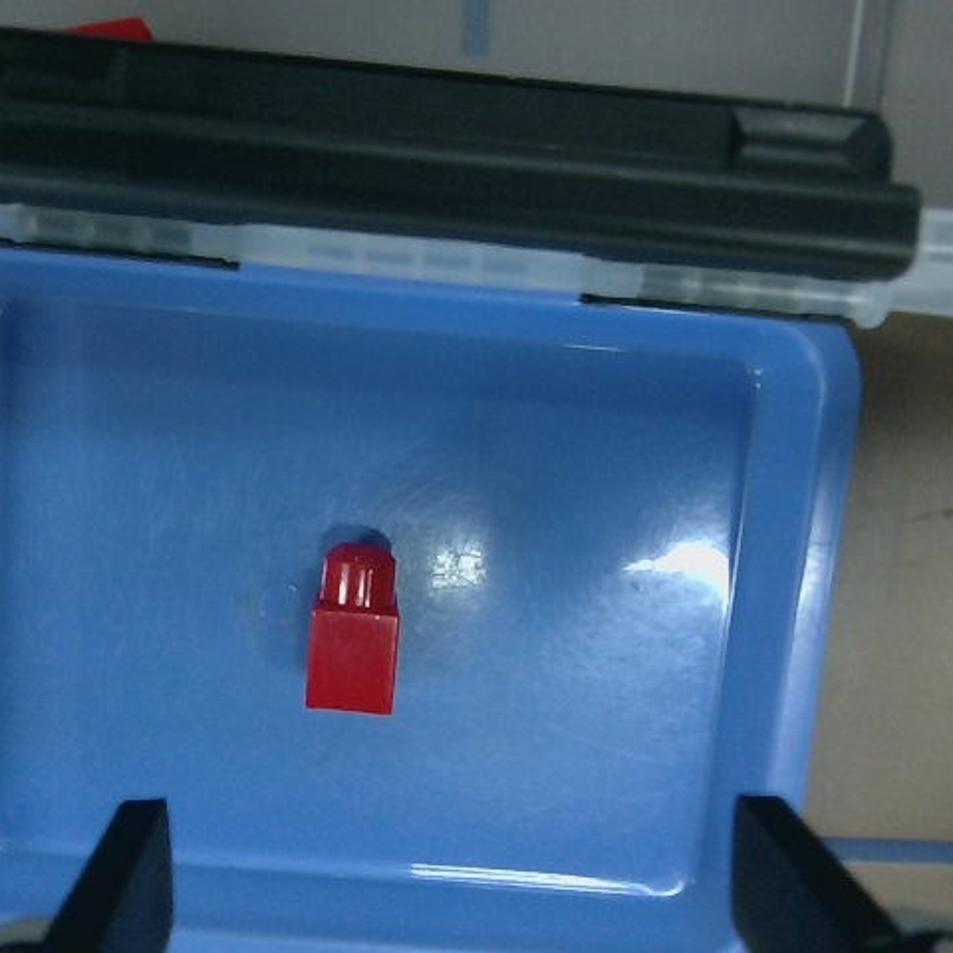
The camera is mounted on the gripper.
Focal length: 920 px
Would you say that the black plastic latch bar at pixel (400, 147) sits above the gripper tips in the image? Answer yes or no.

Yes.

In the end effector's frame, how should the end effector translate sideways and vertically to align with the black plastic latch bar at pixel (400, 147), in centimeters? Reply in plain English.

To line the gripper up with the black plastic latch bar at pixel (400, 147) in its own frame, it should move 1.0 centimeters left and 11.6 centimeters up.

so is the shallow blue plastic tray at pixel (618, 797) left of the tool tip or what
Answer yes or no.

no

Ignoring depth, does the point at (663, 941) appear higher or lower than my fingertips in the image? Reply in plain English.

The point at (663, 941) is lower in the image.

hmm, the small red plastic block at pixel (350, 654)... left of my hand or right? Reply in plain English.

To bring the tool in line with the small red plastic block at pixel (350, 654), nudge it left.

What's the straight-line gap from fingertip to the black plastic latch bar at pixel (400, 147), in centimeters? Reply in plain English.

The gap from the gripper tips to the black plastic latch bar at pixel (400, 147) is around 11.8 centimeters.

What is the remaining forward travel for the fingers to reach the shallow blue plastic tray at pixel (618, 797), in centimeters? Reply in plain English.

In the gripper's forward direction, the gap from the tips to the shallow blue plastic tray at pixel (618, 797) measures 19.2 centimeters.

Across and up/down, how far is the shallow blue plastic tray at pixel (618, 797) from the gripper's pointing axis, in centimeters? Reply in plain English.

The alignment correction needed for the shallow blue plastic tray at pixel (618, 797) in the tool frame is 7.9 centimeters right and 8.8 centimeters down.

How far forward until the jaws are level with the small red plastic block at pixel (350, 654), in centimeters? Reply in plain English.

In the gripper's forward direction, the gap from the tips to the small red plastic block at pixel (350, 654) measures 15.7 centimeters.

